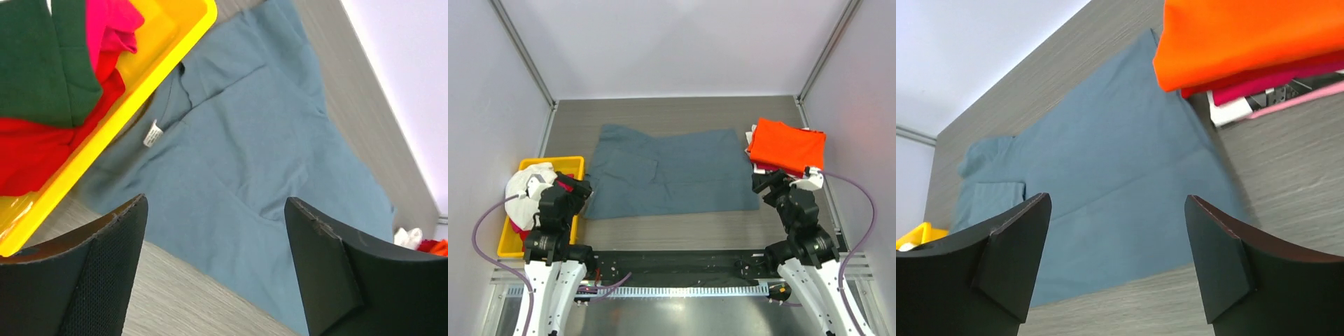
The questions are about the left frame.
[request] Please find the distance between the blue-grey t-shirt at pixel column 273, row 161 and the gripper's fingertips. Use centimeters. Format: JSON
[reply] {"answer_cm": 28.8}
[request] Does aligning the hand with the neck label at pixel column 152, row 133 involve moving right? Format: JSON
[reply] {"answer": false}
